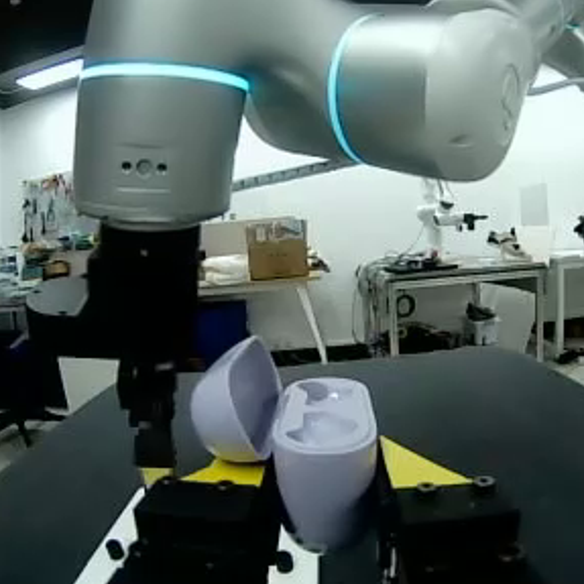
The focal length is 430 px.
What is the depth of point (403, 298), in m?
2.88
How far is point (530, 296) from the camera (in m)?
2.56
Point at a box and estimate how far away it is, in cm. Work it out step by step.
Location: (273, 241)
Edge pixels: (248, 250), (306, 246)
Size in pixels = √((306 - 248)² + (250 - 246)²) = 58 px
Physical size ≈ 34.7 cm
Depth = focal length · physical size / size in pixels = 430 · 34.7 / 58 = 257.3 cm
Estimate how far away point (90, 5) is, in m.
2.42
